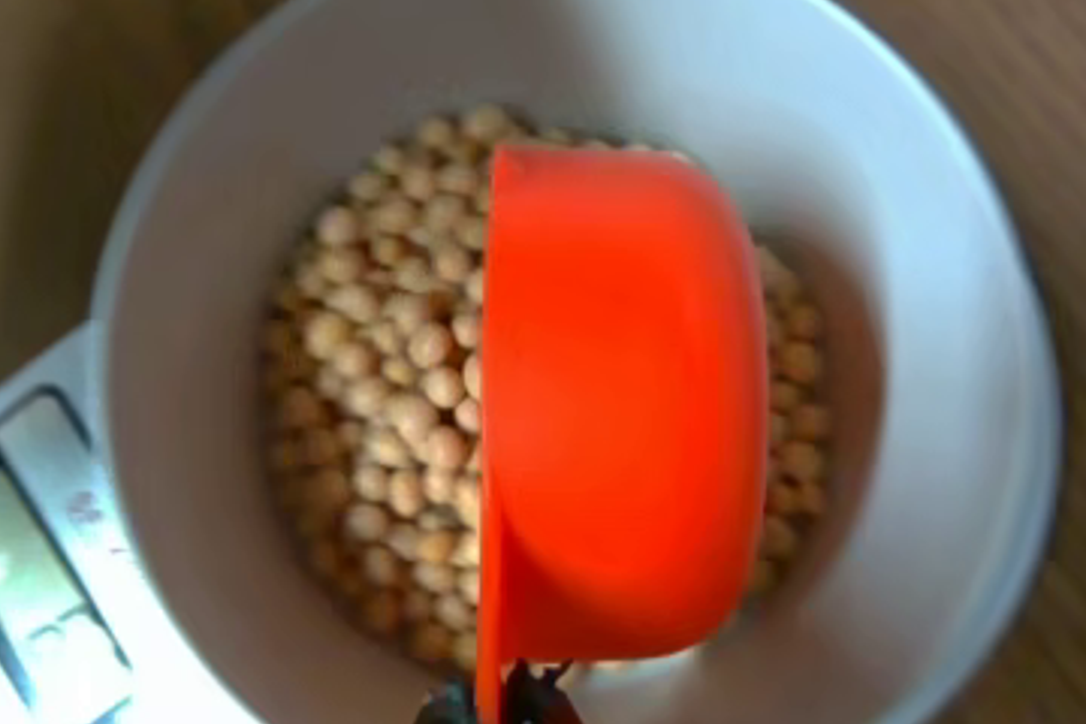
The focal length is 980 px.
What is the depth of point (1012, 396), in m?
0.12
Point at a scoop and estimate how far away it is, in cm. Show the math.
Position in the image: (619, 266)
Endpoints: (617, 659), (630, 152)
Apparent size = sqrt((630 - 617)^2 + (659 - 152)^2) = 507 px
Real size: about 5.3 cm
Depth = focal length * real size / apparent size = 980 * 5.3 / 507 = 10.2 cm
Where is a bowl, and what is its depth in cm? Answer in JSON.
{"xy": [613, 25], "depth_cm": 14.2}
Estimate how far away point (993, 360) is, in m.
0.12
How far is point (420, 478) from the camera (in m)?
0.15
